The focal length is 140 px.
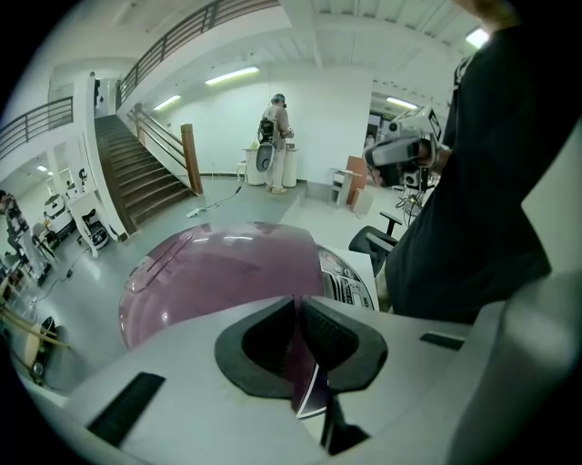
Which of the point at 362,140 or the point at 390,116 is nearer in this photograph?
the point at 362,140

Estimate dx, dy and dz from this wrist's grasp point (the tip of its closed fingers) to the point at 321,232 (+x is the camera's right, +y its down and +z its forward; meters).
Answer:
(0.383, -0.011, 1.840)

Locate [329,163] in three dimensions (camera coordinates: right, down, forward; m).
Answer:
(0.718, -1.368, 2.581)

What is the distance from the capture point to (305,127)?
2.315 m

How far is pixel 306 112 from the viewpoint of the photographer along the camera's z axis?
2146 millimetres

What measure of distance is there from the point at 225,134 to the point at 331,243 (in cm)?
340.5

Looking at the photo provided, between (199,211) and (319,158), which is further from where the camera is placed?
(319,158)

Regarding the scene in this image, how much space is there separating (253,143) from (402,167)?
9.672 ft

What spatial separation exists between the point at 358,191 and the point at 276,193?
1.508 meters

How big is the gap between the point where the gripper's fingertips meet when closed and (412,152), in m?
0.258

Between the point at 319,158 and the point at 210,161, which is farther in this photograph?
the point at 210,161

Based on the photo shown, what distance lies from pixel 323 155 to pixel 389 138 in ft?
8.866

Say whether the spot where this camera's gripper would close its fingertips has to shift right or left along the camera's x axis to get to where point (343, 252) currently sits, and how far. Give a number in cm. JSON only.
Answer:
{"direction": "right", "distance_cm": 19.2}

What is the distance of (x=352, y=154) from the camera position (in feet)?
7.826

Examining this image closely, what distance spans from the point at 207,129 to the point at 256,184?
6.985 feet

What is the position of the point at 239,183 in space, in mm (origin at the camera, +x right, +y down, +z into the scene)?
(-1198, -1015, 2804)

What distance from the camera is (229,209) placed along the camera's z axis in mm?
1833

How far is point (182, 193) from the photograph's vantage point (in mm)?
2026

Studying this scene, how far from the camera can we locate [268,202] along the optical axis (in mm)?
2077

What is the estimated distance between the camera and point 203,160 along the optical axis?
315.5 cm

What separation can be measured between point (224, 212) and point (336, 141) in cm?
238.4

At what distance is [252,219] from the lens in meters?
1.658

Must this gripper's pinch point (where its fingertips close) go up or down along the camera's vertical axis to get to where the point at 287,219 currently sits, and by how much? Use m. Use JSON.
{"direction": "up", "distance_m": 0.201}

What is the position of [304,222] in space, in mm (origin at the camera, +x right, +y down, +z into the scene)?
(155, -112, 2137)

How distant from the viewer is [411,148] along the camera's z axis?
0.157 m

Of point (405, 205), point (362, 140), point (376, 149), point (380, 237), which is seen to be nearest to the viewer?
point (376, 149)

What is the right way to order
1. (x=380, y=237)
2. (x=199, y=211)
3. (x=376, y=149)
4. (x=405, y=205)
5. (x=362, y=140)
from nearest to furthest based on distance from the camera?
(x=376, y=149), (x=380, y=237), (x=199, y=211), (x=362, y=140), (x=405, y=205)
